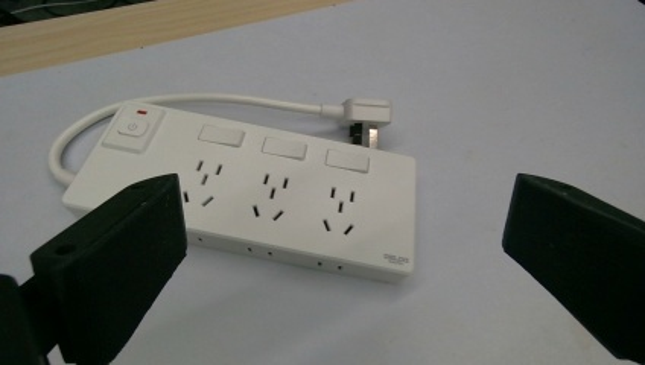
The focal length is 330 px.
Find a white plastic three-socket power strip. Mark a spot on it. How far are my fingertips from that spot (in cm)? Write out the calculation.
Where the fingertips would meet: pixel (352, 201), depth ≈ 11.2 cm
White plastic three-socket power strip: pixel (251, 189), depth ≈ 20.8 cm
Forward = object depth - fingertip depth = 20.8 - 11.2 = 9.6 cm
Right of the fingertips ≈ -5.4 cm
Down from the fingertips ≈ -0.2 cm
Straight-line distance = sqrt(forward^2 + right^2 + down^2) = sqrt(9.6^2 + (-5.4)^2 + (-0.2)^2) = 11.0 cm
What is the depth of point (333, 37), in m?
0.327
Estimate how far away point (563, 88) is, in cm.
32.5
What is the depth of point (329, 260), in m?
0.195
